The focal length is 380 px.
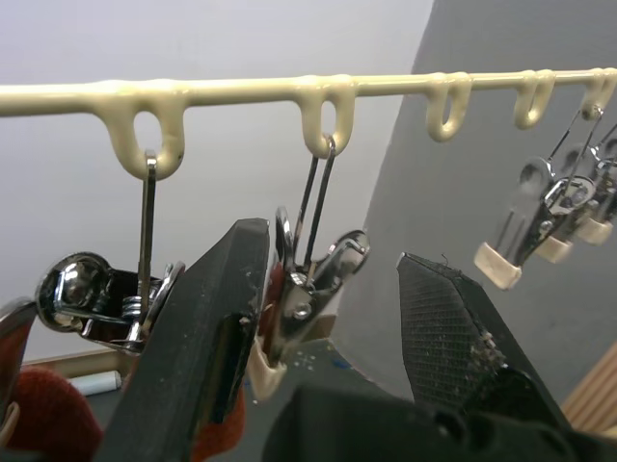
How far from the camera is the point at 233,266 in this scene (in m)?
0.074

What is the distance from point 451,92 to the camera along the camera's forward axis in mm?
137

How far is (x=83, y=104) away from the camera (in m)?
0.087

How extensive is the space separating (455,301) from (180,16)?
66.0 centimetres

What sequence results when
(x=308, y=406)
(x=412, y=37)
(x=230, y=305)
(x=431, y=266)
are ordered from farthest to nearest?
(x=412, y=37) > (x=431, y=266) > (x=230, y=305) > (x=308, y=406)

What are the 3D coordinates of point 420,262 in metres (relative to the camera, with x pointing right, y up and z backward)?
(0.030, -0.008, -0.098)

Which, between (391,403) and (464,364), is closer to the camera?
(391,403)

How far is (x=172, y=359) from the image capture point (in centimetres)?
5.8

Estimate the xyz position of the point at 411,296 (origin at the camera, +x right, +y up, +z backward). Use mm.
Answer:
(26, -17, -95)

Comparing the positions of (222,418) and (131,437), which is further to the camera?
(222,418)

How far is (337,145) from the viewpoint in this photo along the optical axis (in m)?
0.126

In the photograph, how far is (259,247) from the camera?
84mm

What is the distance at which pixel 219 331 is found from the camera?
0.205 feet

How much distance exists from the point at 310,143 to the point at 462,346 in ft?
0.259

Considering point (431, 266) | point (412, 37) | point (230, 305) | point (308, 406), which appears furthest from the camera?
point (412, 37)

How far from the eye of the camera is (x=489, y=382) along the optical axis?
0.064 meters

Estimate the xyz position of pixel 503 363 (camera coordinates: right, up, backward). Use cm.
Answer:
(3.4, -2.3, -6.3)

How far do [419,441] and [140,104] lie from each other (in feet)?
0.320

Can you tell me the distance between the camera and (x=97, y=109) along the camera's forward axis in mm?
91
